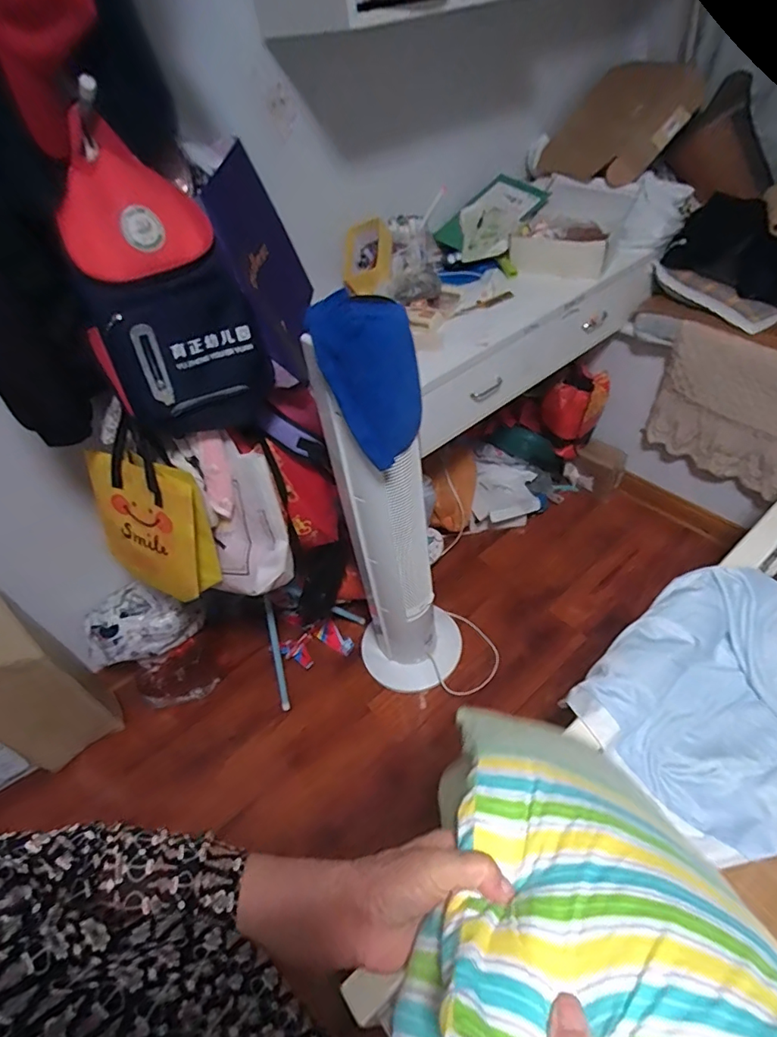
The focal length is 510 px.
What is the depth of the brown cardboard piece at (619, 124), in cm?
135.3
